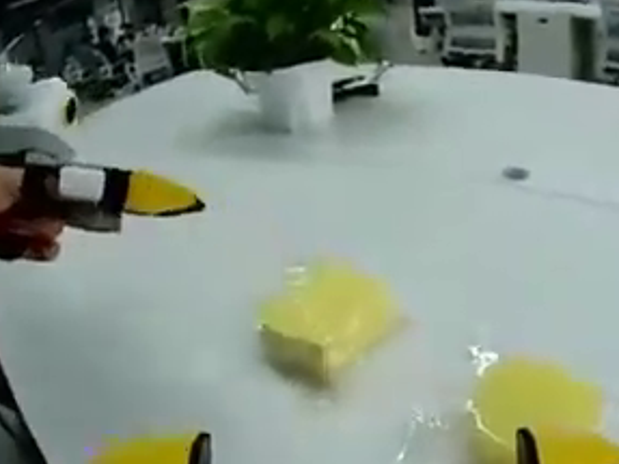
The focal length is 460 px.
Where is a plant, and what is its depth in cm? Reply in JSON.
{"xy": [281, 18], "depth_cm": 69.2}
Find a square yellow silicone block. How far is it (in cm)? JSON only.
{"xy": [333, 314], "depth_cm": 33.7}
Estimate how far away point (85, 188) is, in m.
0.27
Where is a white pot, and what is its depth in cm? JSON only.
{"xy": [296, 93], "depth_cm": 80.1}
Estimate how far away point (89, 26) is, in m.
4.73
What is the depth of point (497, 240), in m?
0.46
